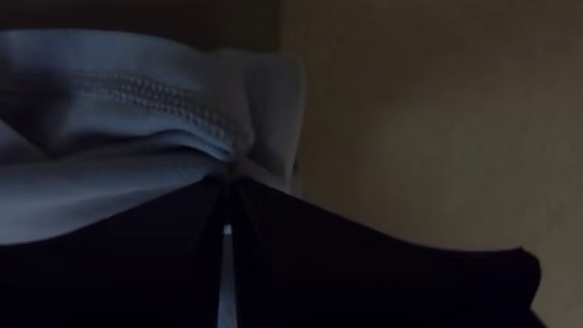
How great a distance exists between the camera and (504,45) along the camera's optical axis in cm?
13.5

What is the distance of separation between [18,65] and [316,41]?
87 mm

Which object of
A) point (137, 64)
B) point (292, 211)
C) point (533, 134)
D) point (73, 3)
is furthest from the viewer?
point (533, 134)

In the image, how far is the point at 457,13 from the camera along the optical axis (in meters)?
0.130

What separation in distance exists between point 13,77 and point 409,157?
0.124 m

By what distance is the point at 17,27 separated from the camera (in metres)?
0.118

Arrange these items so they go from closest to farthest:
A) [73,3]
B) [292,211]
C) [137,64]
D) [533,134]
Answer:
[292,211], [137,64], [73,3], [533,134]

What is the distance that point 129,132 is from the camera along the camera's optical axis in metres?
0.100

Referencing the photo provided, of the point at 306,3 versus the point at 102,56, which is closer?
the point at 102,56

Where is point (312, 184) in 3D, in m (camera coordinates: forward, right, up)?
(0.145, 0.007, -0.007)

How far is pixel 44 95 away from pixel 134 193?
0.120 feet

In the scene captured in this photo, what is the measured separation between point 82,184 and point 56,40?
0.037 metres

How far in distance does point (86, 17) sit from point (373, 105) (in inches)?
3.74

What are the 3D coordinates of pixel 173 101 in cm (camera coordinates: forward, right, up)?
(9.7, -2.7, 1.4)

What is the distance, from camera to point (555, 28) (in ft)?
0.444

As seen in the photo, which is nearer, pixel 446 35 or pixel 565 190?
pixel 446 35

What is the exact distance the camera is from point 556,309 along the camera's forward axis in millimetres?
182

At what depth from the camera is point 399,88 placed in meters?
0.137

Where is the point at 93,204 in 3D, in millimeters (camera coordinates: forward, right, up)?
(100, -47, -12)

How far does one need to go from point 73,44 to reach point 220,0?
4.7 centimetres

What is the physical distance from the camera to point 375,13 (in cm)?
12.8

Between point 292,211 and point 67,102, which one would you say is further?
point 67,102

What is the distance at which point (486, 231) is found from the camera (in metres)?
0.159
